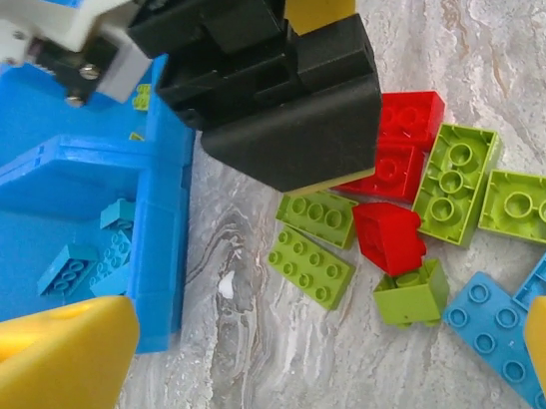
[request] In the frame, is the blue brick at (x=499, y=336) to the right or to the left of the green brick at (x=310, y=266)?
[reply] right
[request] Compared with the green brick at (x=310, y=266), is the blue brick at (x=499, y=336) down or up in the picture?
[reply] down
